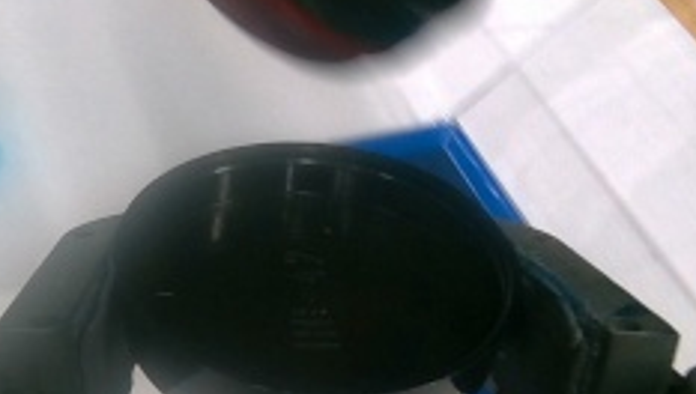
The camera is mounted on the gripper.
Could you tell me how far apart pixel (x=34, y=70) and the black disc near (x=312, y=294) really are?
Roughly 0.145 metres.
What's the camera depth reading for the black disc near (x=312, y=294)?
Roughly 0.088 metres.
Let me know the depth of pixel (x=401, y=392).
Depth: 0.072 metres.
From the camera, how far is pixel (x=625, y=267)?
Estimated at 0.251 metres.
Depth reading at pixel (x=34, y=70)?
Pixel (x=34, y=70) sits about 0.189 metres away.
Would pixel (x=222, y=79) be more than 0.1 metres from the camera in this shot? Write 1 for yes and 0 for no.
1
